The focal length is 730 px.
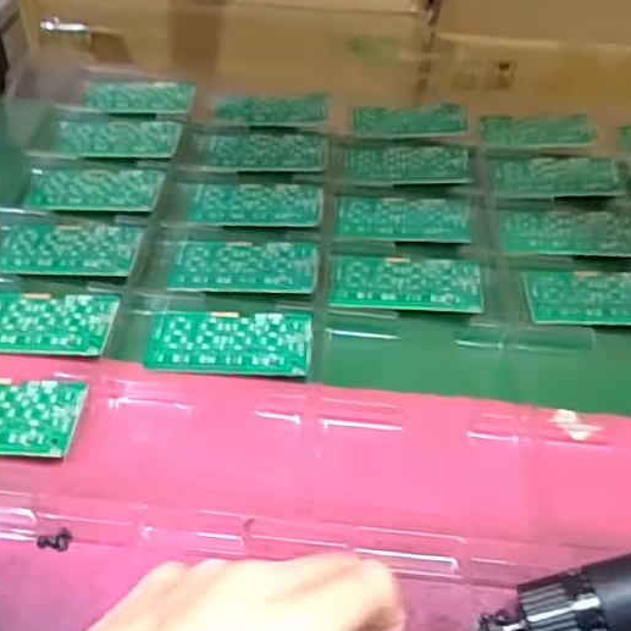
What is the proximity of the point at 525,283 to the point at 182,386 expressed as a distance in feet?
0.766

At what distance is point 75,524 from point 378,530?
147 mm

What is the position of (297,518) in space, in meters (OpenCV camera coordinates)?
(-0.009, 0.099, 0.356)

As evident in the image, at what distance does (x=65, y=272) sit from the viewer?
1.510ft

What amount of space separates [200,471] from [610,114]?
96.3 cm

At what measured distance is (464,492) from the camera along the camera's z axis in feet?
1.232

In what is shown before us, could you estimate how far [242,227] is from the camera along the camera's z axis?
0.509m

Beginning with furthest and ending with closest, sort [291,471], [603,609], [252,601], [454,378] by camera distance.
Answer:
[454,378] → [291,471] → [603,609] → [252,601]

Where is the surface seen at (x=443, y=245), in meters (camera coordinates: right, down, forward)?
(0.087, -0.047, 0.507)

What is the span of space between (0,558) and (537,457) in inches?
10.75

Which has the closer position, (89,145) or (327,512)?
(327,512)

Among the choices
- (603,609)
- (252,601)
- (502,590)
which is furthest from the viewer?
(502,590)

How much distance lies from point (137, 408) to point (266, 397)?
0.071 m

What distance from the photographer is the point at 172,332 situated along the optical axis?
43.1 cm

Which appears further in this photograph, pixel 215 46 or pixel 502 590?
pixel 215 46

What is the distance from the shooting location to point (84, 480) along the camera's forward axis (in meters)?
0.358

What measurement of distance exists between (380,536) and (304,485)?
4.5cm

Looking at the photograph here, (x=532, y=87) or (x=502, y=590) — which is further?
(x=532, y=87)

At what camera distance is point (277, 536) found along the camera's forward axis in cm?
34.7

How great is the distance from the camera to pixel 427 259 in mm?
494

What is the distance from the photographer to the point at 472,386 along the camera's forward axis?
44.8 cm

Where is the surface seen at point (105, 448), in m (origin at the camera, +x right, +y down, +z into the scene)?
(-0.109, 0.069, 0.372)

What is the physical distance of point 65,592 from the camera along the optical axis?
322mm
